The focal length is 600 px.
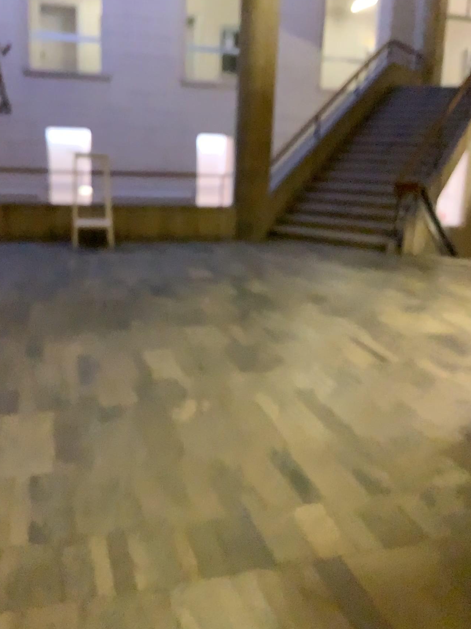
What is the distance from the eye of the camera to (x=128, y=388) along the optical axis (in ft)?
11.2

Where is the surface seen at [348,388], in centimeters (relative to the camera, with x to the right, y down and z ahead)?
(67, 44, 358)

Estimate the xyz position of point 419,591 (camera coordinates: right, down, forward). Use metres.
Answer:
(0.59, 0.89, 1.97)

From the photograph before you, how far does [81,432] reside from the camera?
2.89 meters

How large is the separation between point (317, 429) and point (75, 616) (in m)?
1.56

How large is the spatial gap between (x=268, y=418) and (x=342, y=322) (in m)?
1.92

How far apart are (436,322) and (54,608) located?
3.87 m

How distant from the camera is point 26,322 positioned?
4520 mm

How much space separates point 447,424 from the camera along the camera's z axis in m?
3.18

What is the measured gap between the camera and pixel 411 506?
2.44m

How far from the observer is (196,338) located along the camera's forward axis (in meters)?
4.34

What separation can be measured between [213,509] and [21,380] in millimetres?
1672

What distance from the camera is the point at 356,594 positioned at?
1.94 meters

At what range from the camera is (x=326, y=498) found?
2.46 meters

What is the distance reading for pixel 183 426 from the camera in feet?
9.85

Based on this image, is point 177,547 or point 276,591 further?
point 177,547

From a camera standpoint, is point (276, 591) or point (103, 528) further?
point (103, 528)

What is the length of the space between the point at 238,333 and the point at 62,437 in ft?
6.36

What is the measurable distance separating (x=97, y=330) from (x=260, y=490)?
7.52 feet

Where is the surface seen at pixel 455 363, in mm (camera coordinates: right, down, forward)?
(1473, 327, 4054)
